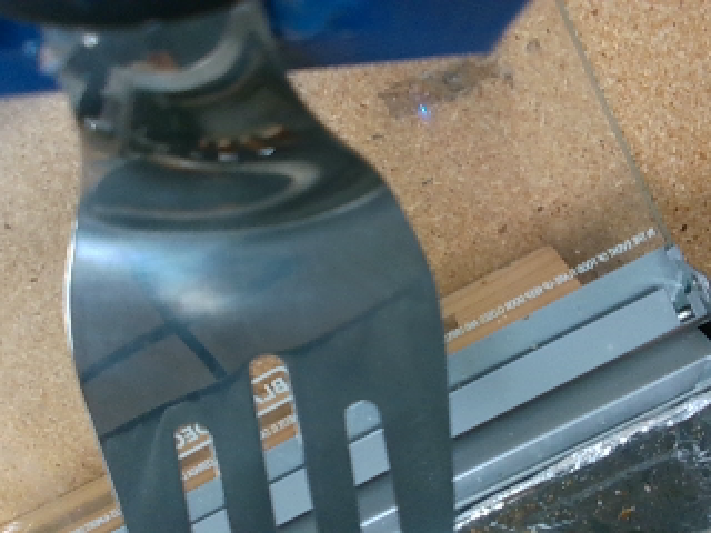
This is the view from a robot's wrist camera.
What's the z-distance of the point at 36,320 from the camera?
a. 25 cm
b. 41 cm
a.
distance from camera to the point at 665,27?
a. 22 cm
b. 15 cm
a.
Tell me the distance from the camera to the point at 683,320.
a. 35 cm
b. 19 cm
b.
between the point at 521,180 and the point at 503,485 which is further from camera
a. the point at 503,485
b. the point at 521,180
b.
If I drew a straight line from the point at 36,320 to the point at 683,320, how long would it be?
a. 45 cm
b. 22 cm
b.
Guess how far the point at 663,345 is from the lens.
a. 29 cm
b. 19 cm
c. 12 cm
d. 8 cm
b.
